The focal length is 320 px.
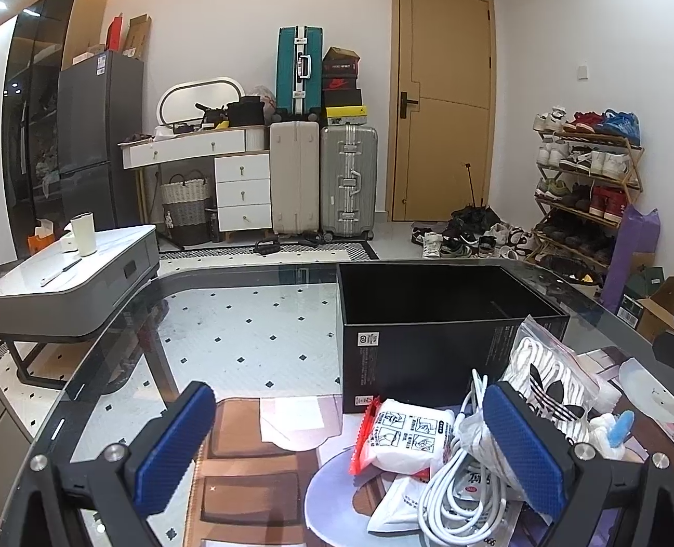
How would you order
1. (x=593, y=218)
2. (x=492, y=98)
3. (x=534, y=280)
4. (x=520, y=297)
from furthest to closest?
(x=492, y=98) → (x=593, y=218) → (x=534, y=280) → (x=520, y=297)

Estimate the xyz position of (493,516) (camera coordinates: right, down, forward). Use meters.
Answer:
(0.070, 0.108, 0.099)

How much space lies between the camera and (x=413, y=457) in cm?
14.6

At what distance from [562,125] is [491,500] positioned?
6.187ft

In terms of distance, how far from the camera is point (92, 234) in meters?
0.82

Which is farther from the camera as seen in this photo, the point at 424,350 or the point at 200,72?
the point at 200,72

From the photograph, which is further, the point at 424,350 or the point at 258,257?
the point at 258,257

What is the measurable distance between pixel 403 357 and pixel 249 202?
1.84m

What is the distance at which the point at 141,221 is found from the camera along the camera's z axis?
1.95 m

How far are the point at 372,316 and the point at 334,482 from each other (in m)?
0.17

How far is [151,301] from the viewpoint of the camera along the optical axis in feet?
1.27

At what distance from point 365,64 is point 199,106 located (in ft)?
3.95

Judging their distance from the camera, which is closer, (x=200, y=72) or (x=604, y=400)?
(x=604, y=400)

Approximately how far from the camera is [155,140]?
1.60 meters

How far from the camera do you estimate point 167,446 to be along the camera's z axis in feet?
0.22

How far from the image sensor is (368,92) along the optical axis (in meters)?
2.07

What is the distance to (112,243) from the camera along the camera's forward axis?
91.5cm

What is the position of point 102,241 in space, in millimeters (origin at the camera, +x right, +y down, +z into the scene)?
(-858, -129, 934)

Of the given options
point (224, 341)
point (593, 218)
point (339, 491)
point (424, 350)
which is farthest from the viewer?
point (593, 218)

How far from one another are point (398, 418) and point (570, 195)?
1.82 metres

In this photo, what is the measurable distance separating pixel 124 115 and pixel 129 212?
686mm

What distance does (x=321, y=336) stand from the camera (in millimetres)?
326

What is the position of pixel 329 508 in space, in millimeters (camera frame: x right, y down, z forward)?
(-5, 128, 140)
